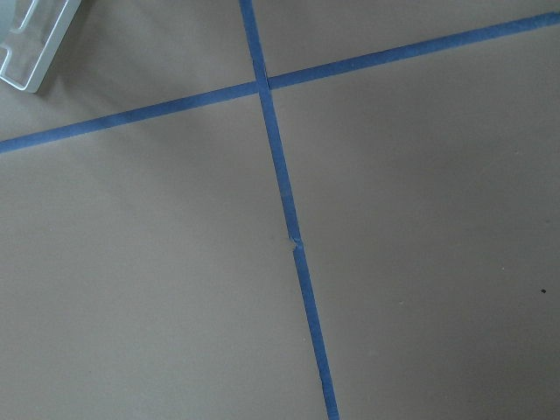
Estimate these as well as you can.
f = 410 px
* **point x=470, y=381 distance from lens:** 353 millimeters
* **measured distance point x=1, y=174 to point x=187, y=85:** 185 millimeters
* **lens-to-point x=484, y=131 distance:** 325 millimeters
